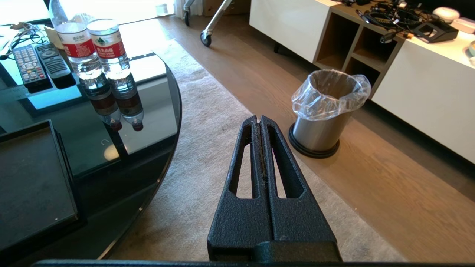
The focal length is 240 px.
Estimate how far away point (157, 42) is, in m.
1.684
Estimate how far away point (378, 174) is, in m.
1.014
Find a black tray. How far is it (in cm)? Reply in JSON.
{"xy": [29, 181], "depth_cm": 40.4}
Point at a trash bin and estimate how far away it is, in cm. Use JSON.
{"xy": [323, 111], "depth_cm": 82.3}
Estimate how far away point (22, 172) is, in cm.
41.5
